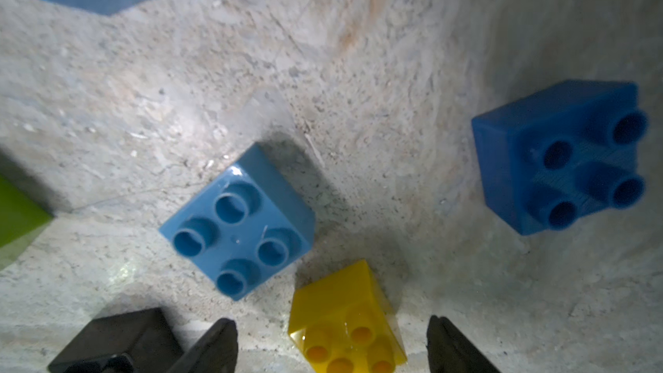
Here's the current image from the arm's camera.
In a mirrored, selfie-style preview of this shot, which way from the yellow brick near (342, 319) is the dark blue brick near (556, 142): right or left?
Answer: left
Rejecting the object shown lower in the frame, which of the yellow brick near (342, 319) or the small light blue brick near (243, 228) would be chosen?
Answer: the small light blue brick
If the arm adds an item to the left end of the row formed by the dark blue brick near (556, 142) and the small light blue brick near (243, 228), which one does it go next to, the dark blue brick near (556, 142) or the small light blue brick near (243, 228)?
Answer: the small light blue brick
